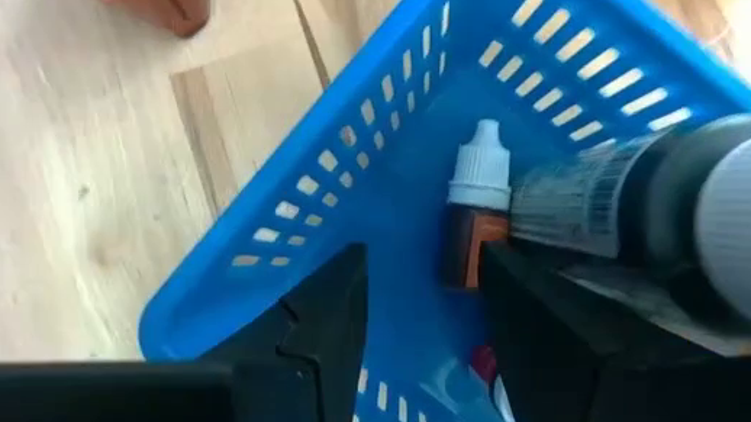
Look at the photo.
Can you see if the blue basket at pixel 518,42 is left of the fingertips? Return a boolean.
False
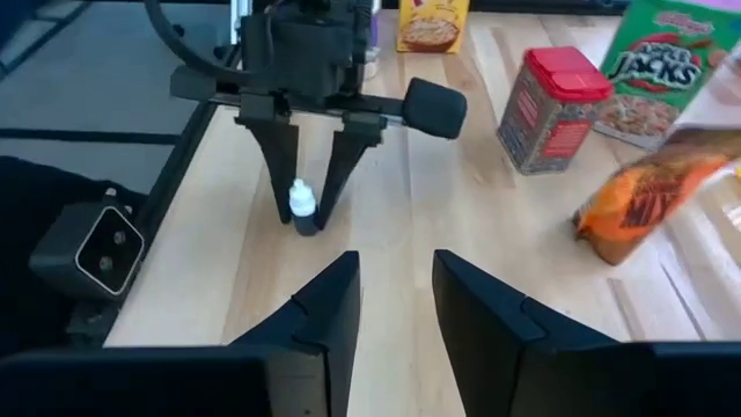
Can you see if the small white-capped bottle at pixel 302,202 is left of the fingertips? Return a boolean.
True
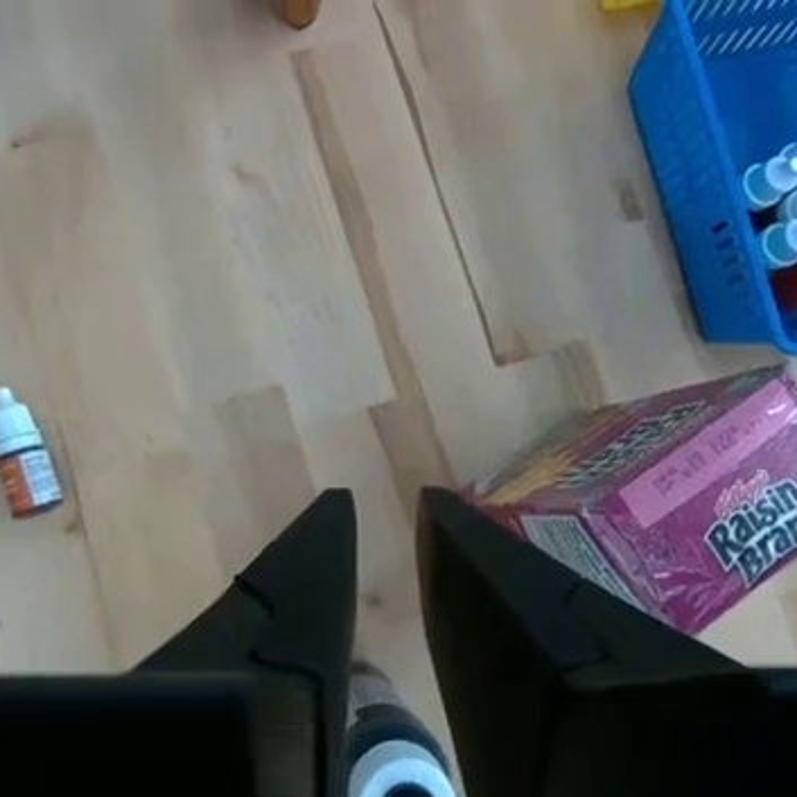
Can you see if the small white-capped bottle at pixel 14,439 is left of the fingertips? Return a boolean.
True
